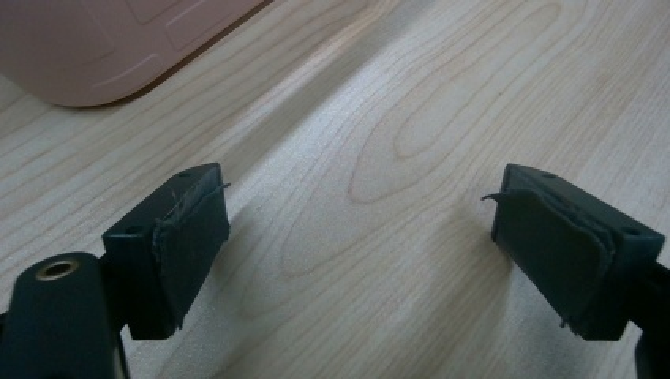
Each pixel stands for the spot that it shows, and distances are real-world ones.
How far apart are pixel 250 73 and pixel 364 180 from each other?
2.35 inches

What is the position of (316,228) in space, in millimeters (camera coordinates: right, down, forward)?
(-5, 12, 101)

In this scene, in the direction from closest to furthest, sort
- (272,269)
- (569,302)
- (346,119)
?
(569,302) → (272,269) → (346,119)

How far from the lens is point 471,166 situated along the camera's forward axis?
0.11 m

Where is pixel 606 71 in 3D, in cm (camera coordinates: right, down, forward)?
(10.3, -4.4, 12.8)

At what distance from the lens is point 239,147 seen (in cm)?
11.2

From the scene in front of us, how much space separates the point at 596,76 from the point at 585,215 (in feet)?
0.30

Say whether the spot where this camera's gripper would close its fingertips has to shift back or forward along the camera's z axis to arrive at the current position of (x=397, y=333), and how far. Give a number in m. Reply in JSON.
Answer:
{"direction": "back", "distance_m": 0.024}

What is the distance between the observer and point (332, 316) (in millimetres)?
90

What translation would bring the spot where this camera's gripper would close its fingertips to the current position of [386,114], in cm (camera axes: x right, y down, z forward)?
(0.8, -3.2, 0.6)

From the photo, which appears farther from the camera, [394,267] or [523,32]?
[523,32]

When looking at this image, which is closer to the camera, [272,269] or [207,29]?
[272,269]

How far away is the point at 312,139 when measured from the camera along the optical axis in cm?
11.4

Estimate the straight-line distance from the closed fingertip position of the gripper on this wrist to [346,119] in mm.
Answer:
32

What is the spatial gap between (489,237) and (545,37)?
0.302 ft

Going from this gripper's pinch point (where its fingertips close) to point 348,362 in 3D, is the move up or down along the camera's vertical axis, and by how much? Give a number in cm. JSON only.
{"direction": "down", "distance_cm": 3.7}

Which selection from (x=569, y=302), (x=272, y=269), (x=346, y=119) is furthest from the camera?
(x=346, y=119)

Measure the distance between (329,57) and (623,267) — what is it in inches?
4.26

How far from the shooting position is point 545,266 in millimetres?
73

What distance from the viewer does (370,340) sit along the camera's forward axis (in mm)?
88

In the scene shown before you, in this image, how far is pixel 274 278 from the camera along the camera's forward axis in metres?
0.09

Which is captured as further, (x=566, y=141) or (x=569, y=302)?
(x=566, y=141)

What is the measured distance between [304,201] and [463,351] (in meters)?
0.06

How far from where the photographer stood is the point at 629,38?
13.6 centimetres

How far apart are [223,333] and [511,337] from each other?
7.5cm

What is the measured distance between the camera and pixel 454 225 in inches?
3.99

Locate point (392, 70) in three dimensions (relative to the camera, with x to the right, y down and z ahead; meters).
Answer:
(0.022, -0.044, 0.127)
